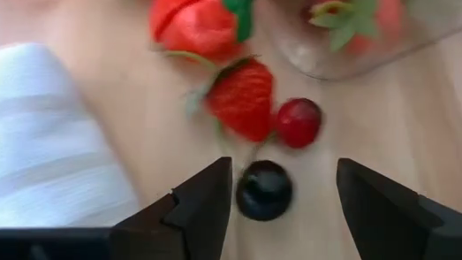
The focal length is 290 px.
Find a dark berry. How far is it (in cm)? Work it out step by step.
Location: (263, 189)
Endpoints: (264, 160), (264, 220)
Apparent size = 220 - 160 = 60 px
Real size: about 2.4 cm
Depth = focal length * real size / apparent size = 290 * 2.4 / 60 = 11.6 cm
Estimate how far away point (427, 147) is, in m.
0.144
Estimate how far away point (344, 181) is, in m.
0.099
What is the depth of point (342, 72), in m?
0.153
